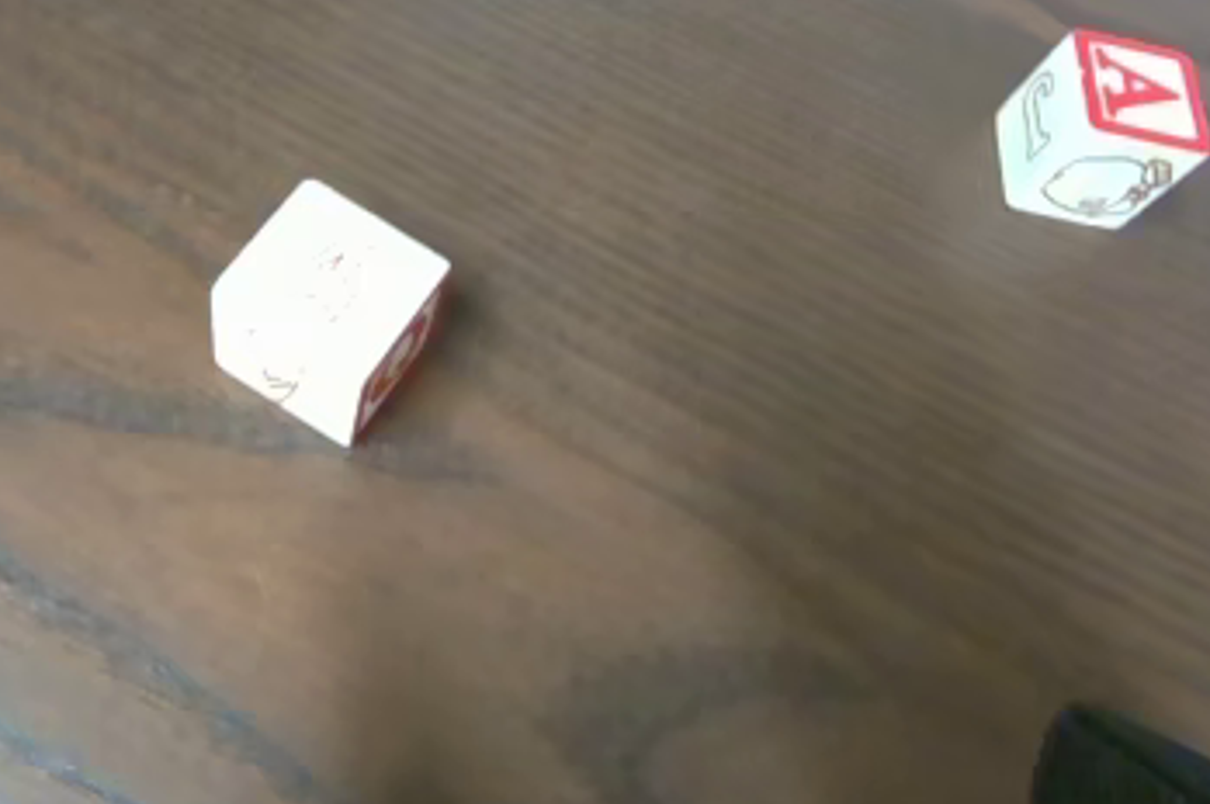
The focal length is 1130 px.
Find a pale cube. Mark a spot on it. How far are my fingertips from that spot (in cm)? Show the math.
Where the fingertips would meet: at (466, 800), depth ≈ 9.5 cm
Pale cube: at (1097, 126), depth ≈ 23.9 cm
Ahead = object depth - fingertip depth = 23.9 - 9.5 = 14.4 cm
Right of the fingertips ≈ 13.5 cm
Down from the fingertips ≈ -9.1 cm
Distance = √(ahead² + right² + down²) = √(14.4² + 13.5² + (-9.1)²) = 21.7 cm
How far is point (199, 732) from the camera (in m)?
0.183
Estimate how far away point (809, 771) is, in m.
0.197
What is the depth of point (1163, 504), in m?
0.233
